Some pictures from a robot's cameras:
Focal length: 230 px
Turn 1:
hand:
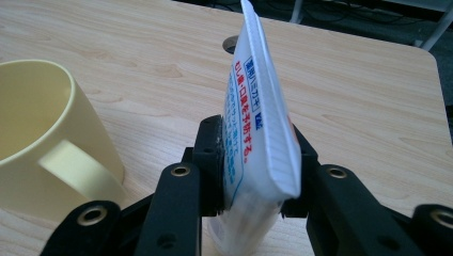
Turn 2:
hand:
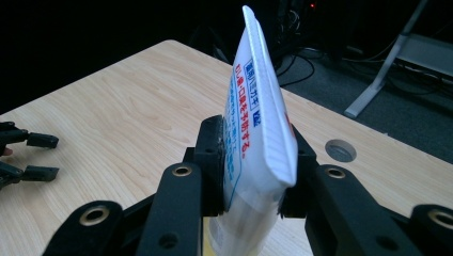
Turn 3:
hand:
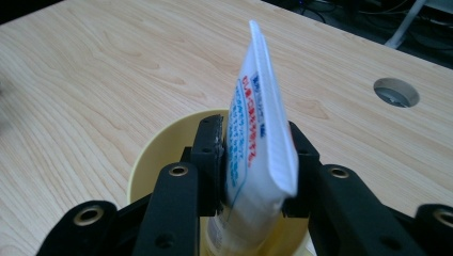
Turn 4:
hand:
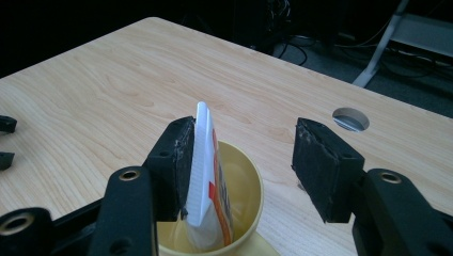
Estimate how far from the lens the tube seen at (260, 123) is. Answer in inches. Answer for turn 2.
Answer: 2.8 in
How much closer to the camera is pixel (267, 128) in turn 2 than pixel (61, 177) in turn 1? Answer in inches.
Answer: 1.8 in
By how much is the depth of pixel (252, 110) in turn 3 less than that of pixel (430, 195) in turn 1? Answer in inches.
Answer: 4.7 in
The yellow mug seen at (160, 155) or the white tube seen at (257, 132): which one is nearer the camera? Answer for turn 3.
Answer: the white tube
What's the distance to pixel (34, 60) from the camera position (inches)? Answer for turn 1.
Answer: 5.9 in
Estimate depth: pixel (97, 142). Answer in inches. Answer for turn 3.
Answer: 9.5 in
